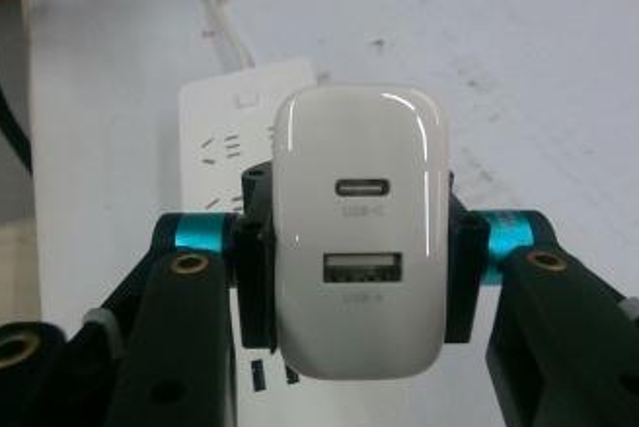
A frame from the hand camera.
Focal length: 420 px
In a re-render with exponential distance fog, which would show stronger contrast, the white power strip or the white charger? the white charger
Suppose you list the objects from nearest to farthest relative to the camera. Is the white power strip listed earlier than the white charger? no
